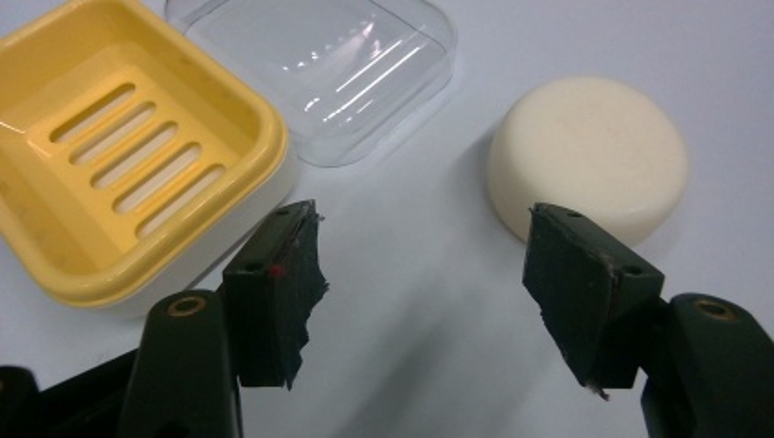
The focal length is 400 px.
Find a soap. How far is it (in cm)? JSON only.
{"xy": [590, 159], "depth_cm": 12.9}
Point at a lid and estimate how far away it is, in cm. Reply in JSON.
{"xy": [318, 62], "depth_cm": 20.0}
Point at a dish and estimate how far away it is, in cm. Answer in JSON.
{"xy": [119, 172], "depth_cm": 16.6}
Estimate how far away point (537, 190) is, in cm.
12.7
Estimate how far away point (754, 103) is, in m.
0.181
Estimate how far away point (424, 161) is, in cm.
17.4
